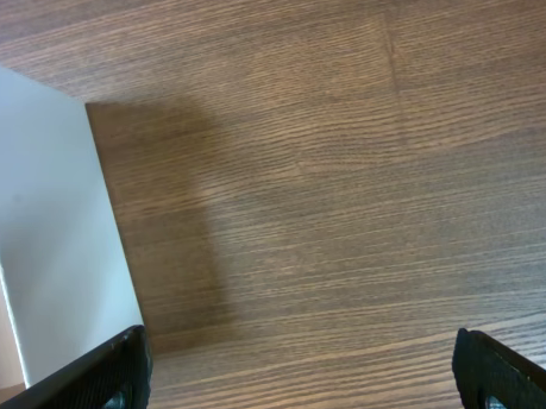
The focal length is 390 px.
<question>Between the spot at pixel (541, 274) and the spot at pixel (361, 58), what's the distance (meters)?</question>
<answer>Roughly 0.188 m.</answer>
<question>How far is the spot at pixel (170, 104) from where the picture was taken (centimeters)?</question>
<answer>I'd say 28.3 cm.</answer>
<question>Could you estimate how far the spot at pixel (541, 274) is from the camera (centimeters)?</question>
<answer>It's 23.5 cm away.</answer>
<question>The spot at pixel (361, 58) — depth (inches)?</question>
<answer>Around 10.3 in.</answer>
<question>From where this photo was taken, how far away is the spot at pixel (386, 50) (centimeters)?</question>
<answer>Estimated at 25.8 cm.</answer>
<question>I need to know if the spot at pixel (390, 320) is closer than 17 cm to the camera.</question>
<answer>nope</answer>
